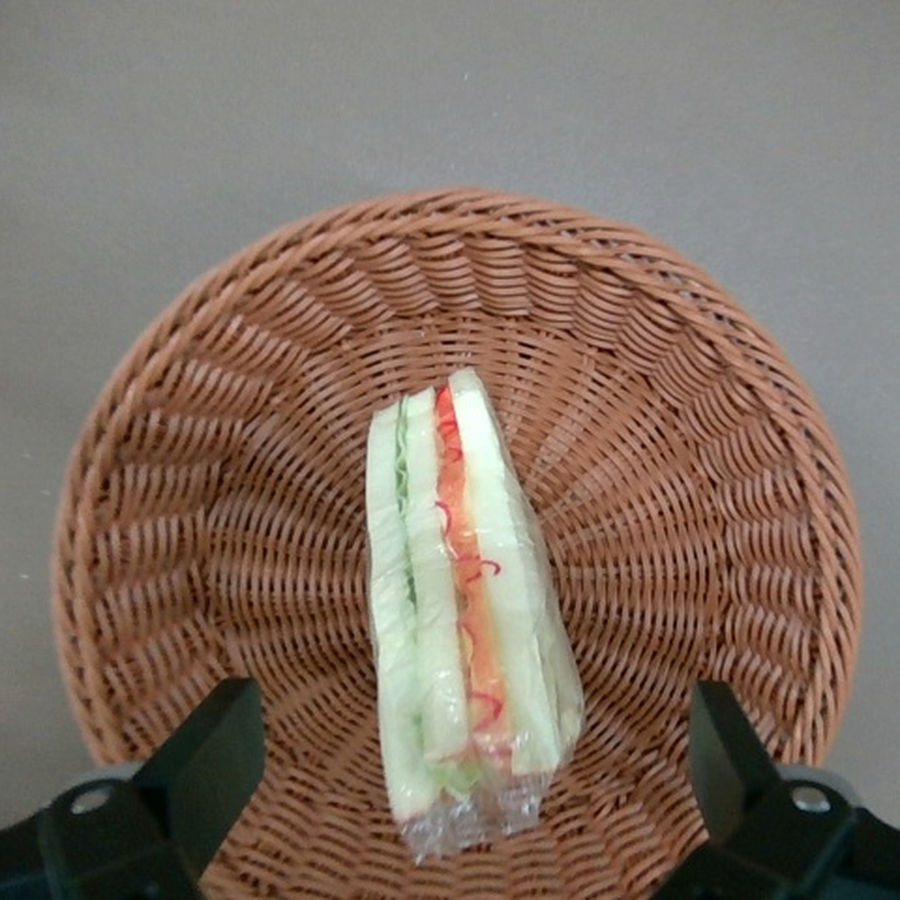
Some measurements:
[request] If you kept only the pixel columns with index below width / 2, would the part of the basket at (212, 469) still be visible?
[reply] Yes.
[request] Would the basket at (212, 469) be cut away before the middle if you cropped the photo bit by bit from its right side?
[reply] No.
